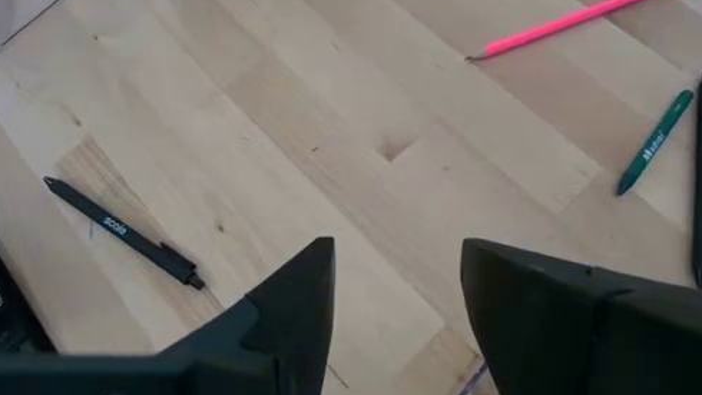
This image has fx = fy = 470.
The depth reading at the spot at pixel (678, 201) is 0.288 m.
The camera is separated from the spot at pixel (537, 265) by 0.085 m.
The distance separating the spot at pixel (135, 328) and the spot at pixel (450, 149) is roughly 0.236 m.
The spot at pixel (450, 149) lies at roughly 0.313 m from the camera.
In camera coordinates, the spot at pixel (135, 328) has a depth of 0.302 m.
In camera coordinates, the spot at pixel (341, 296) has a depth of 0.293 m.
